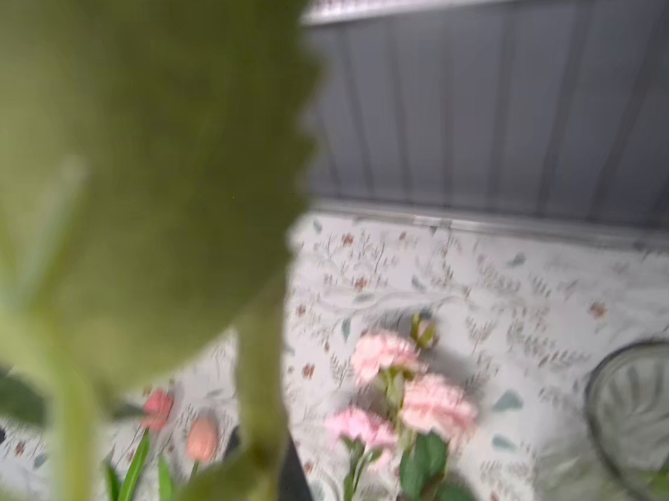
Query: Measure the spot at x=372, y=448 to the spot at x=225, y=477, straight line. Answer in cm. A rough figure will do. Number only.
Result: 42
Query: the depth at the spot at x=287, y=497? Answer in cm. A rough figure will do. Number only.
Result: 7
Query: depth from camera for the spot at x=666, y=322
Answer in cm. A rough figure will do. Number only.
Result: 49
Query: please estimate depth for the spot at x=225, y=477
Answer in cm. A rough figure will do. Number only.
Result: 8
Query: distance from camera to the spot at x=548, y=85? Answer in cm. A rough figure will do. Number only.
Result: 43
